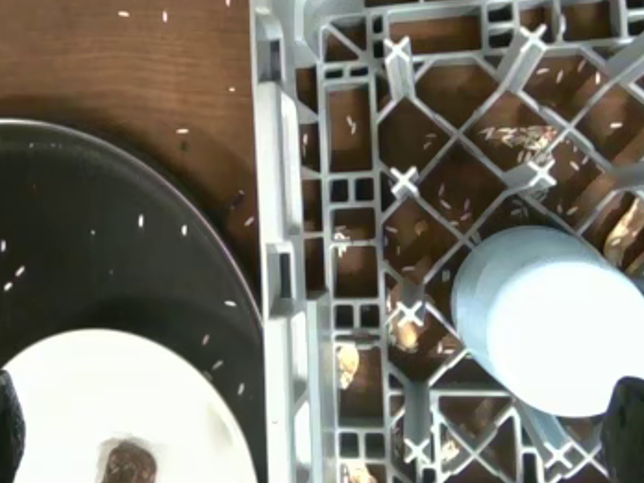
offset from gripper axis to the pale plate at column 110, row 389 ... Left: 5 inches, down: 7 inches.
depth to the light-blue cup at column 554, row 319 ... 8 inches.
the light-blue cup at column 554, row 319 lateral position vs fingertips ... Right: 3 inches.
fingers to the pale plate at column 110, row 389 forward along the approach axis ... 8 inches.
